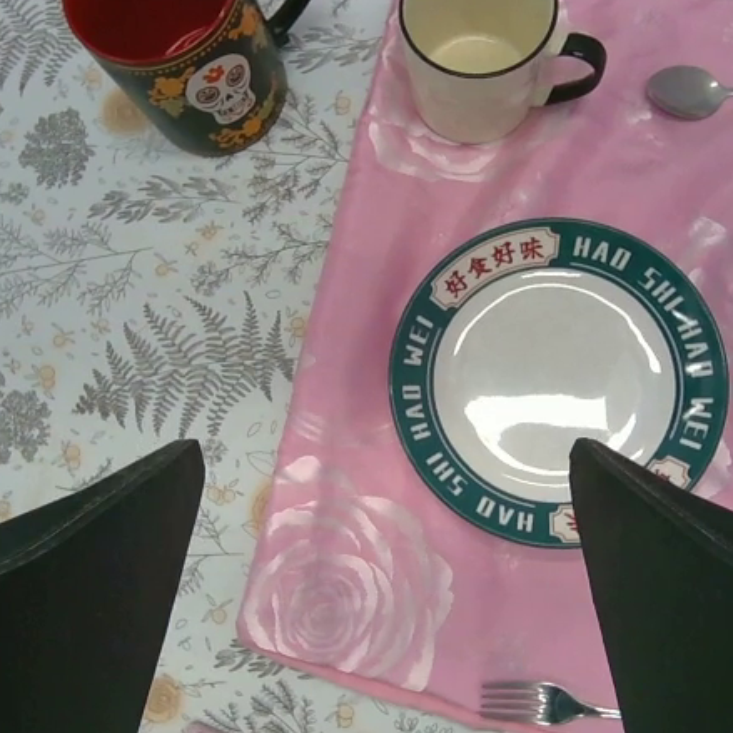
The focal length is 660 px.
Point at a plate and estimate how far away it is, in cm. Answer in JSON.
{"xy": [431, 304], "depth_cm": 41.3}
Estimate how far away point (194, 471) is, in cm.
14.5
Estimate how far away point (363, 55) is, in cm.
46.7
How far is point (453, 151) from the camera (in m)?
0.438
